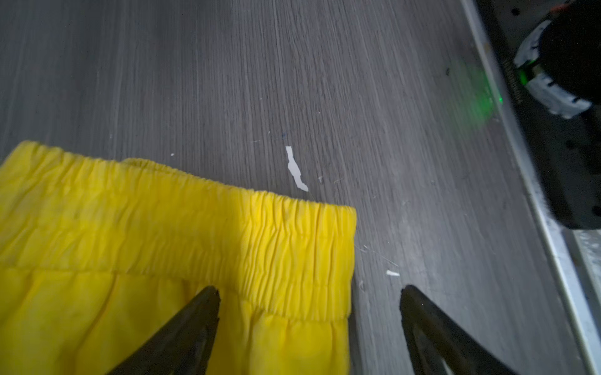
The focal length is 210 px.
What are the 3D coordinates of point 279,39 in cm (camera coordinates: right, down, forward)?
(-2.2, -11.0, 17.5)

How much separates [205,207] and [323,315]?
0.274ft

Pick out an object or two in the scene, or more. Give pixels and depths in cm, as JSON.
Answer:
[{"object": "yellow fabric", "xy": [163, 227], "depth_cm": 11.4}]

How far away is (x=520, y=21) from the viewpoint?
15.8 centimetres

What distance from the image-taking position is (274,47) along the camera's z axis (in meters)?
0.17

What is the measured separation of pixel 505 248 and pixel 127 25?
33.5cm

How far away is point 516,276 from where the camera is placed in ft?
0.43

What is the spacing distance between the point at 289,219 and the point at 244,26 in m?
0.16

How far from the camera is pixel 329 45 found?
0.17m

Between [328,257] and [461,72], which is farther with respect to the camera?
[461,72]

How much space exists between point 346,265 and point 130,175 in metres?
0.13

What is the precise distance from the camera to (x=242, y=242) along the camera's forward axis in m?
0.11

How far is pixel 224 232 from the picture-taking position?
116 mm

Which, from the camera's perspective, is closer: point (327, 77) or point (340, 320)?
point (340, 320)

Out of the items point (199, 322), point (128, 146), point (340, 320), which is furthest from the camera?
point (128, 146)

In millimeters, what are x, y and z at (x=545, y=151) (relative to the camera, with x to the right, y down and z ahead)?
(159, -18, 140)

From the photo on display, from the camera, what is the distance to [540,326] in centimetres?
12.5

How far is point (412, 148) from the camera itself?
151 millimetres
